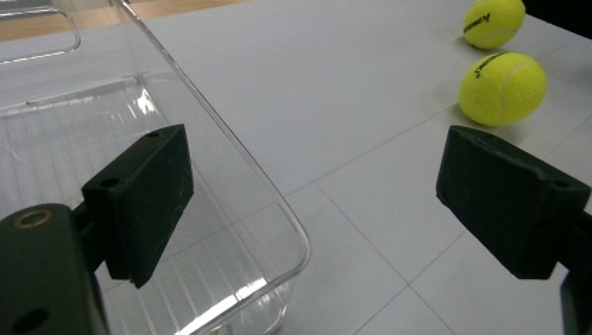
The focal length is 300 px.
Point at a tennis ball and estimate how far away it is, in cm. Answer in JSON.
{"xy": [501, 91], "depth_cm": 25.2}
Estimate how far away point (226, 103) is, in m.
0.266
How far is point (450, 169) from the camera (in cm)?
9.3
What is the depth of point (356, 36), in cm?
38.7
